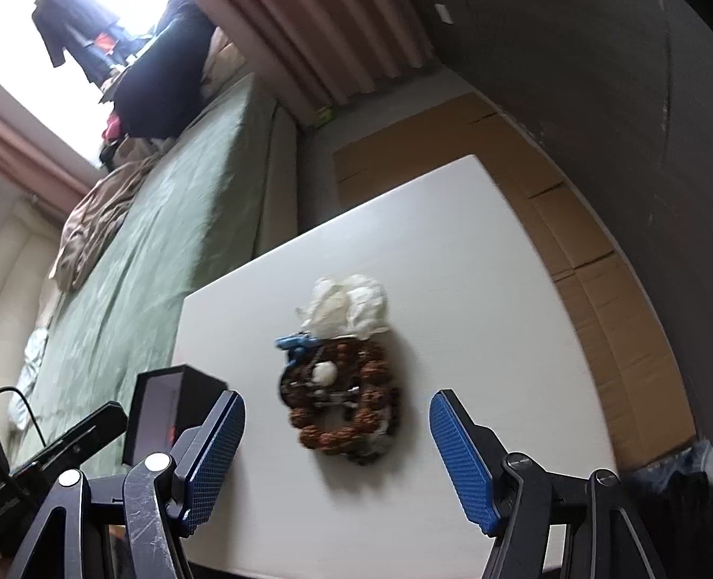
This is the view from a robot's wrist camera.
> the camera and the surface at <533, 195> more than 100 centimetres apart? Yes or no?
no
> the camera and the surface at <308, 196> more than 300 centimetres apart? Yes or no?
no
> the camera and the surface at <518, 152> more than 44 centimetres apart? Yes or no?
yes
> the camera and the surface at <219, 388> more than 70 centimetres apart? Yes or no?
no
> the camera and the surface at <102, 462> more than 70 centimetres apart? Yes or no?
no
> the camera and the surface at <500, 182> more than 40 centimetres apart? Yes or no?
yes
